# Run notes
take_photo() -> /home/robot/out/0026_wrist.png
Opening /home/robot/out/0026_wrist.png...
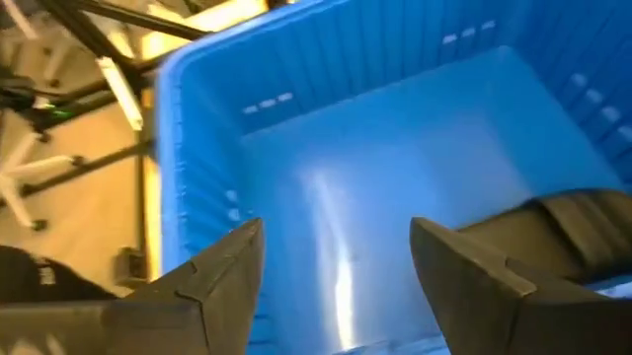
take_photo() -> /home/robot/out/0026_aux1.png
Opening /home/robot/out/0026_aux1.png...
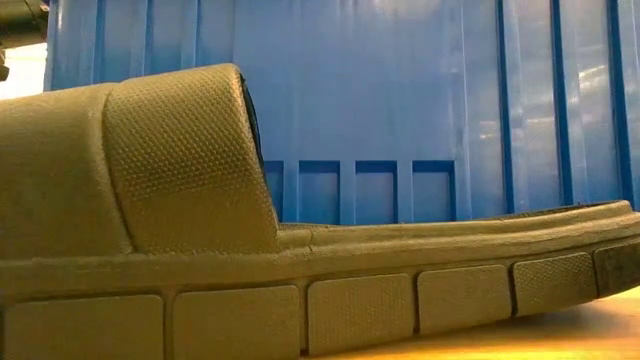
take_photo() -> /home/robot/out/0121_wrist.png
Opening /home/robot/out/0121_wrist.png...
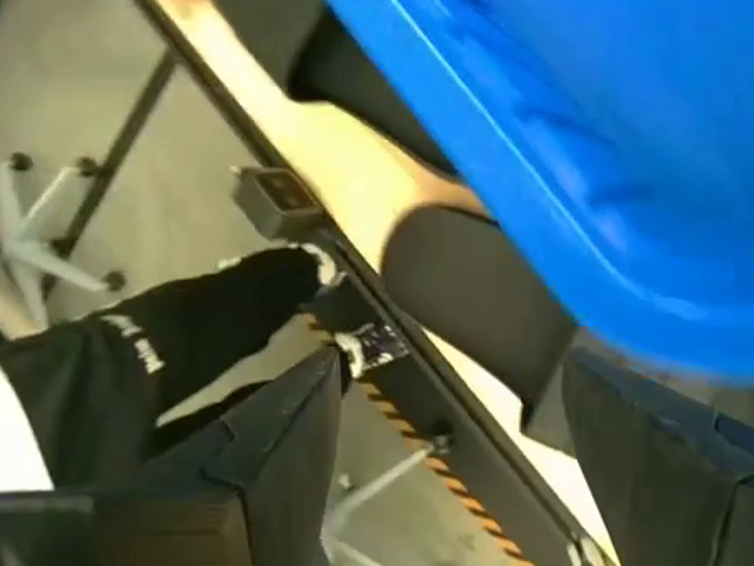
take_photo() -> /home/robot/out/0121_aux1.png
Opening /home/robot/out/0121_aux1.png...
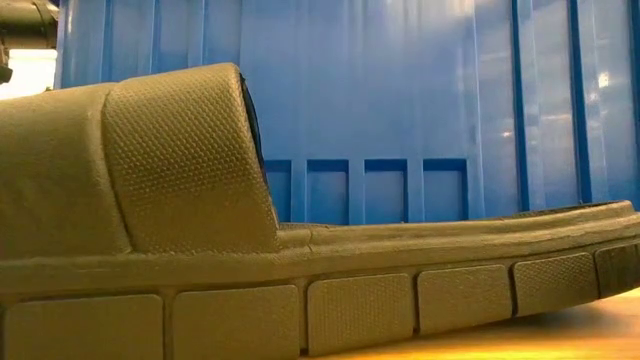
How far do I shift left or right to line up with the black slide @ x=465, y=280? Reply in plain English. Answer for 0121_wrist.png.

Something like 22mm to the right.

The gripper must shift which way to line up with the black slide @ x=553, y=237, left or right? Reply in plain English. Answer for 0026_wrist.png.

From what I can see, right.

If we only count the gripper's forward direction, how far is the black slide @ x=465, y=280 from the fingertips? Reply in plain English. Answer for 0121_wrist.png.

215mm ahead.

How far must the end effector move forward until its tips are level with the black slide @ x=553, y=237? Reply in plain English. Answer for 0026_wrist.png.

It's 222mm.

